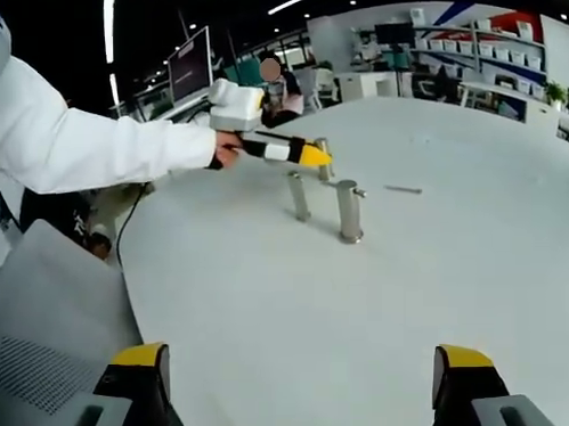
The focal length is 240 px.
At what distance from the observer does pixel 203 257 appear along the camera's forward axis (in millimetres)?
283

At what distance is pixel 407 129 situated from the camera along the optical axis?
0.521m

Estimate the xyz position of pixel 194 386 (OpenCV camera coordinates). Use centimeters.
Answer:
(-7.3, 13.5, 14.5)

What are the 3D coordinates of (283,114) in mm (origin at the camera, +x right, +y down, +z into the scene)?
(-14, -979, 2256)

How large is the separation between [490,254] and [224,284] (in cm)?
28.2

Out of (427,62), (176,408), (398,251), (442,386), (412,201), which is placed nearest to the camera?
(442,386)

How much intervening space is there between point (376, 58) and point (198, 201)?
13.543 ft

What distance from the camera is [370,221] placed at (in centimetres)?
26.6

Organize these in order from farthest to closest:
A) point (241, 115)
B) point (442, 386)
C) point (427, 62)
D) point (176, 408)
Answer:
point (427, 62) → point (241, 115) → point (176, 408) → point (442, 386)

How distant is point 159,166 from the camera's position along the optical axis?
0.294 meters

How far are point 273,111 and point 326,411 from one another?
2454mm

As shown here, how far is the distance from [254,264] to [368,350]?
14.7 centimetres

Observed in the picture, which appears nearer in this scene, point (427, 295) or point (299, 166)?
point (427, 295)

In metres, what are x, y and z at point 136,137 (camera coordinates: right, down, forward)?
(-0.194, -0.106, 0.266)

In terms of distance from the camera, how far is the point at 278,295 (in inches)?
8.24

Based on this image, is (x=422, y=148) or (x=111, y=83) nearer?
(x=422, y=148)

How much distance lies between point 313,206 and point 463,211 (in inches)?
7.81

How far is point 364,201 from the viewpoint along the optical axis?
0.303 metres

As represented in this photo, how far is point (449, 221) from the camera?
232 millimetres

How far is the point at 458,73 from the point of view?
2.963 meters

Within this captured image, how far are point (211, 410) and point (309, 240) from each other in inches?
7.65

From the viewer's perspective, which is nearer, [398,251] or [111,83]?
[398,251]

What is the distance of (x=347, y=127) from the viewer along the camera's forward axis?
1.988 ft
